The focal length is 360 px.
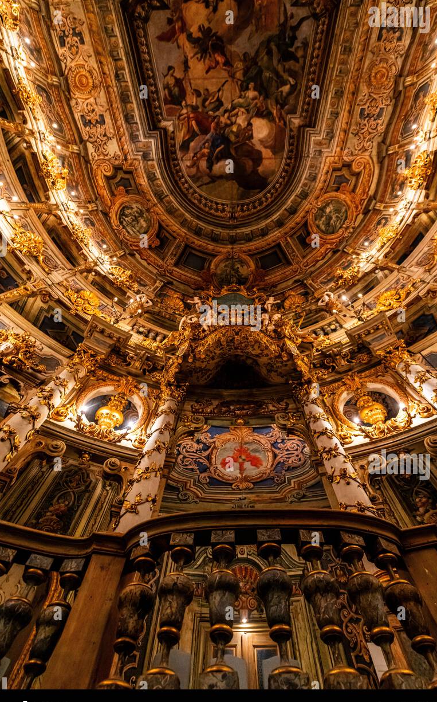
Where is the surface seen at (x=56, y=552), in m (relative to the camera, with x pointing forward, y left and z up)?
(3.33, 1.44, -1.79)

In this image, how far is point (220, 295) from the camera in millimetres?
14371

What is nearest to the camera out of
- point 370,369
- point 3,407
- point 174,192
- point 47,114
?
point 3,407

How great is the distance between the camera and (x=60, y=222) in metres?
12.9

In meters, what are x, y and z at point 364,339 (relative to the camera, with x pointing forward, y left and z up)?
(11.39, -4.63, 0.37)

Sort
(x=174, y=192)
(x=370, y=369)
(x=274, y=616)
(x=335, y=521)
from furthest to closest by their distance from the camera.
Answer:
(x=174, y=192) → (x=370, y=369) → (x=335, y=521) → (x=274, y=616)

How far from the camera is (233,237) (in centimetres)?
1914

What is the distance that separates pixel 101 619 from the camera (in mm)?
2999

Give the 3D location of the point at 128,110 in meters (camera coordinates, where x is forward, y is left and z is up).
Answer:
(15.89, 3.96, 10.58)

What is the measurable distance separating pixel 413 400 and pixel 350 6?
1560 cm

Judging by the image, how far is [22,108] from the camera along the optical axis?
11242 millimetres

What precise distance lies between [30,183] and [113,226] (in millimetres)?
4652

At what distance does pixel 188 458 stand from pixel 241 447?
1399 mm

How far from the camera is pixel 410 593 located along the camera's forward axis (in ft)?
8.87

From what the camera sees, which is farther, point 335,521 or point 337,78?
point 337,78

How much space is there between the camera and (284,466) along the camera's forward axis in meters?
9.24

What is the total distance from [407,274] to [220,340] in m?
6.96

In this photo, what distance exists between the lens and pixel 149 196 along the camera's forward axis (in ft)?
57.3

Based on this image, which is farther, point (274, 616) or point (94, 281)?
point (94, 281)

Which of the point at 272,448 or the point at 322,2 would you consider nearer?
the point at 272,448

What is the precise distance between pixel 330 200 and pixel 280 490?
1384 centimetres

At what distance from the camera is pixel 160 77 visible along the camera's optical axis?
16.1 m

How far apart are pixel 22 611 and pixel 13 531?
2.50ft
